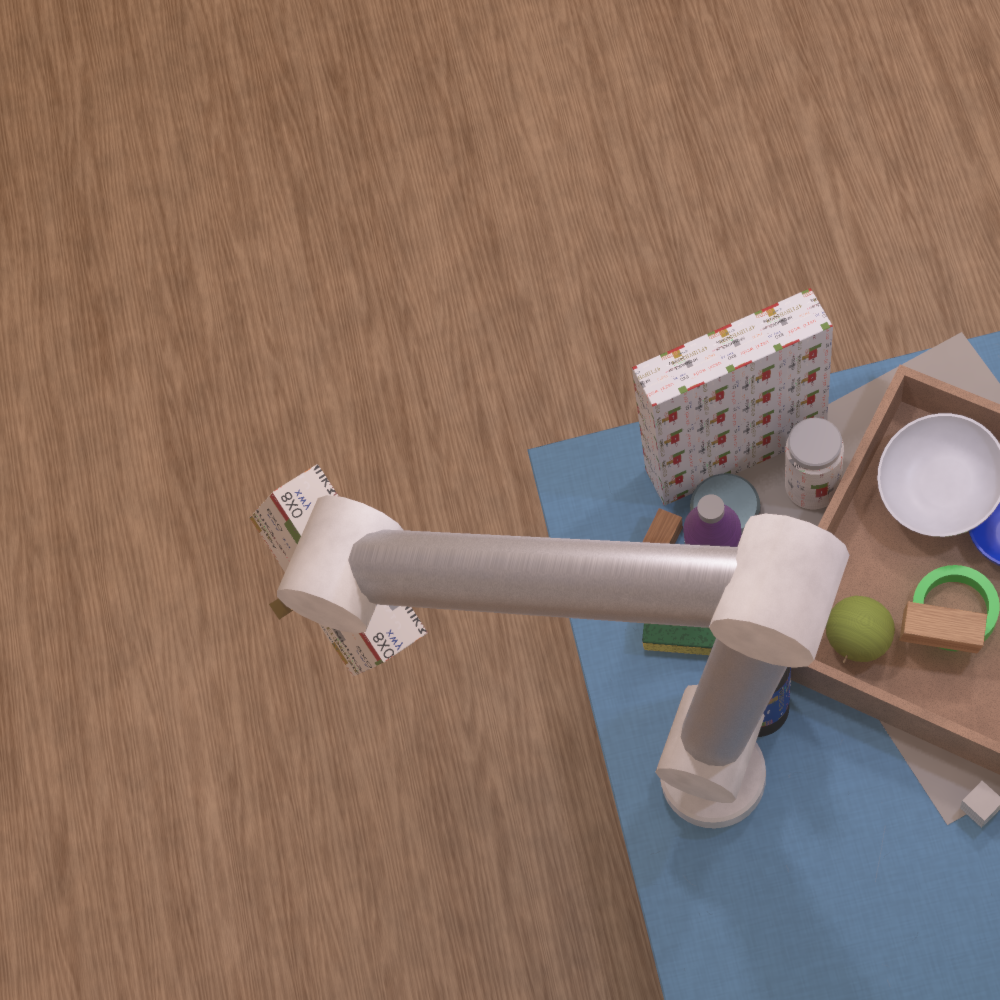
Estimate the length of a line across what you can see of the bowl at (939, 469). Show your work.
Real size: about 14.7 cm
Opposite edges: (939, 414), (939, 536)
Apparent size = 536 - 414 = 122 px
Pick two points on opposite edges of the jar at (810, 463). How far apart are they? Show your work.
Real size: about 6.6 cm
Opposite edges: (785, 463), (842, 463)
Apparent size = 842 - 785 = 57 px
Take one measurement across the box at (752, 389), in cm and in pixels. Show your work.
Real size: about 24.4 cm
Opposite edges: (641, 439), (830, 355)
Apparent size = sqrt((830 - 641)^2 + (439 - 355)^2) = 207 px
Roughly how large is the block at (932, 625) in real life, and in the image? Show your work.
Real size: about 9.4 cm
Opposite edges: (902, 621), (984, 634)
Apparent size = sqrt((984 - 902)^2 + (634 - 621)^2) = 83 px
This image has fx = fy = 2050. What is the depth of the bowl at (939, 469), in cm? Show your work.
Depth = focal length * real size / apparent size = 2050 * 14.7 / 122 = 247.0 cm
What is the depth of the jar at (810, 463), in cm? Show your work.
Depth = focal length * real size / apparent size = 2050 * 6.6 / 57 = 237.4 cm
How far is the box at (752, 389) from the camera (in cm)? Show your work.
Depth = focal length * real size / apparent size = 2050 * 24.4 / 207 = 241.6 cm
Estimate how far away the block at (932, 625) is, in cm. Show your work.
Depth = focal length * real size / apparent size = 2050 * 9.4 / 83 = 232.2 cm
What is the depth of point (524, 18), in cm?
369.5
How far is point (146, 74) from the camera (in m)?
3.75
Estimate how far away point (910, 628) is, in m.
2.35
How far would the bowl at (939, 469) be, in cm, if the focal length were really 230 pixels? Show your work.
Depth = focal length * real size / apparent size = 230 * 14.7 / 122 = 27.7 cm
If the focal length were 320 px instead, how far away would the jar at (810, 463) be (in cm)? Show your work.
Depth = focal length * real size / apparent size = 320 * 6.6 / 57 = 37.1 cm
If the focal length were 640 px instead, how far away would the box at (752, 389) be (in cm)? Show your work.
Depth = focal length * real size / apparent size = 640 * 24.4 / 207 = 75.4 cm
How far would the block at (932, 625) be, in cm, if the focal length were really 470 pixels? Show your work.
Depth = focal length * real size / apparent size = 470 * 9.4 / 83 = 53.2 cm
